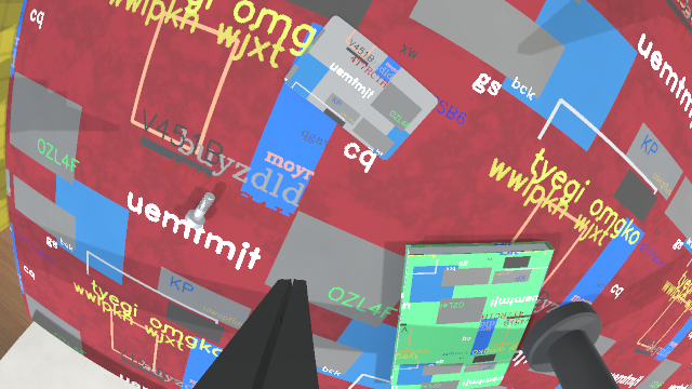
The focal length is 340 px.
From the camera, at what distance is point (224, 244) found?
25.9cm

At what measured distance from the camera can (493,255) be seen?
23.8cm

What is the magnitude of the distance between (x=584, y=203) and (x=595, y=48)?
124 millimetres

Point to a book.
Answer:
[465,311]

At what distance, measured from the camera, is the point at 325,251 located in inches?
10.13

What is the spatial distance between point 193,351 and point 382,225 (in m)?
0.251

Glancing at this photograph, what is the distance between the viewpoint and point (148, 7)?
0.610 ft

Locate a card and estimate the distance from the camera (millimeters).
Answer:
(360, 88), 208 millimeters

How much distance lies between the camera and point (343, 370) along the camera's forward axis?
0.315 meters

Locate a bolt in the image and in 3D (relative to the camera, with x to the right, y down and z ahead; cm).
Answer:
(197, 215), at (-10.9, 1.6, 23.6)

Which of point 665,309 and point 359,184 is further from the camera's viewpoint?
point 665,309

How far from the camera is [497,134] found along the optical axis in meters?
0.216

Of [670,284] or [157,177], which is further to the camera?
[670,284]

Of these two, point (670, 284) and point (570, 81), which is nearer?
point (570, 81)

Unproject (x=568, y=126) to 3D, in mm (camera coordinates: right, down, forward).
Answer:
(162, -49, 211)

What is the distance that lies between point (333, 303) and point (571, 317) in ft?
0.741

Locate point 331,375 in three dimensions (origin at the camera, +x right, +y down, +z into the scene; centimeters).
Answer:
(-1.5, 18.7, 32.0)

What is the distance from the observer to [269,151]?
227 millimetres

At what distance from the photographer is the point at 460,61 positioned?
0.651 ft

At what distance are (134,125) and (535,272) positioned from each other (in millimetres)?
335
